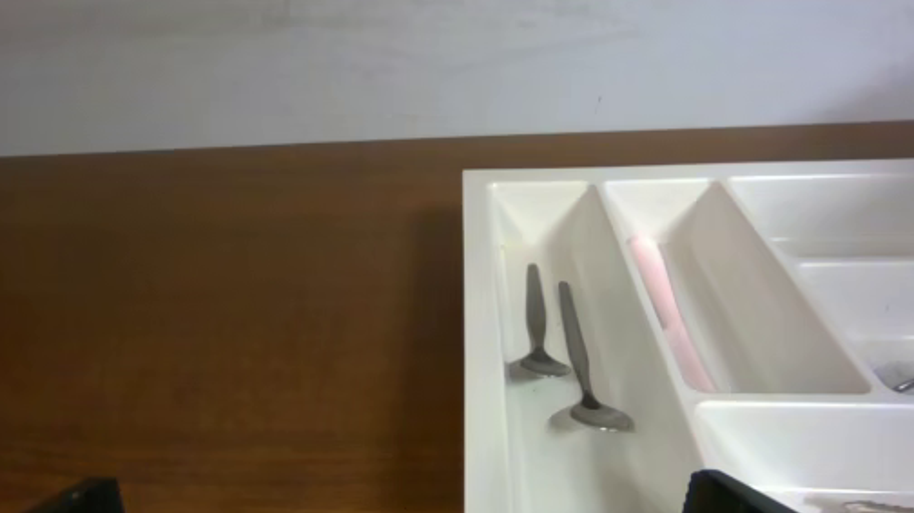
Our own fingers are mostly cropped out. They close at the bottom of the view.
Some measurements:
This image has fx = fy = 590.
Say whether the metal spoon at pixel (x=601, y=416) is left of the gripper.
No.
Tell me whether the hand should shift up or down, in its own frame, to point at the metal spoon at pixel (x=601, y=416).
Down.
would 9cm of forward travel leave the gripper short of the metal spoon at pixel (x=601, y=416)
Yes.
